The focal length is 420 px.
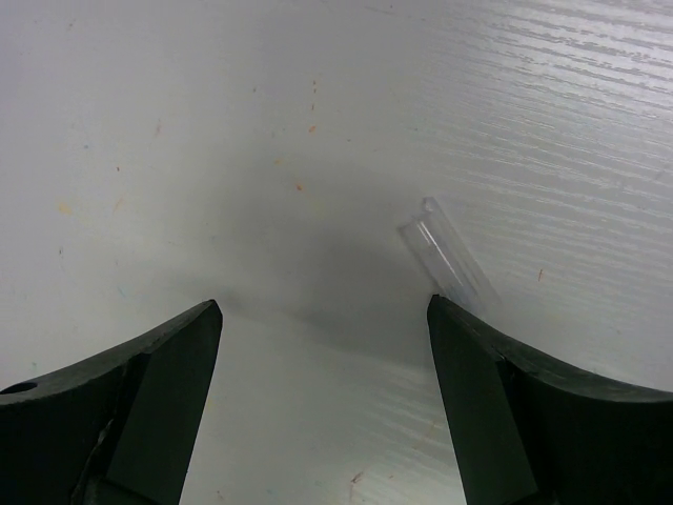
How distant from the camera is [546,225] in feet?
0.442

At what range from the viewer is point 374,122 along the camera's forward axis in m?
0.142

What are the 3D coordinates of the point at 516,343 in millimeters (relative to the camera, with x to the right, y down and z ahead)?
(43, 21, 100)

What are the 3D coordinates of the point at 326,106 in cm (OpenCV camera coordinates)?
(-0.4, -5.2, 14.5)

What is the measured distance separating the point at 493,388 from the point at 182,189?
0.449 feet

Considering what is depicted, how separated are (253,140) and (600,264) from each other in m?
0.127

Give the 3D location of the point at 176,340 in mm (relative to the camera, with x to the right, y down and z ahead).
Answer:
(-43, 22, 110)

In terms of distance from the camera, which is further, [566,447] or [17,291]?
[17,291]

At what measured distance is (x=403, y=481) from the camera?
0.560ft

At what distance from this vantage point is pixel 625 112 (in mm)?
122

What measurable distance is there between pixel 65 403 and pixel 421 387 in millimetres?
123

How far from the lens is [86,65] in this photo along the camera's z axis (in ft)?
0.550

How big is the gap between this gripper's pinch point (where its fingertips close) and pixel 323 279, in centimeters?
1.5

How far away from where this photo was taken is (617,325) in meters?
0.135

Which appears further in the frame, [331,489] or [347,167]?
[331,489]

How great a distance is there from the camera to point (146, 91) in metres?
0.163

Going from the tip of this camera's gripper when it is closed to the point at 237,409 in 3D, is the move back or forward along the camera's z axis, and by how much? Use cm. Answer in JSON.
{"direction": "forward", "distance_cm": 3.6}

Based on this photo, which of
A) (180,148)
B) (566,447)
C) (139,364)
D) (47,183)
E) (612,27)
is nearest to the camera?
(566,447)

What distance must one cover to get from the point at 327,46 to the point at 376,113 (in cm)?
2.8

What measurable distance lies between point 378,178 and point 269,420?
11.5cm

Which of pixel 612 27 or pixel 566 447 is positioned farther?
pixel 612 27

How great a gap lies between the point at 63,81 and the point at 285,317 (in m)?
0.136

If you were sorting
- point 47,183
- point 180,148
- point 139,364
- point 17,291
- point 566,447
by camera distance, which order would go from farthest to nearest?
point 17,291
point 47,183
point 180,148
point 139,364
point 566,447

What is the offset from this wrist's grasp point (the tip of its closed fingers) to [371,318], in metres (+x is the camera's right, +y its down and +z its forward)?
(0.018, 0.005, 0.009)

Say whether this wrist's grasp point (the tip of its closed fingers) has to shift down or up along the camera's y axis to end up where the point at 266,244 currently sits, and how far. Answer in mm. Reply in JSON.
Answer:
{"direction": "up", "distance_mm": 24}

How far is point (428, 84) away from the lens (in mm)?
135

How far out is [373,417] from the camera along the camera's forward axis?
0.168 meters
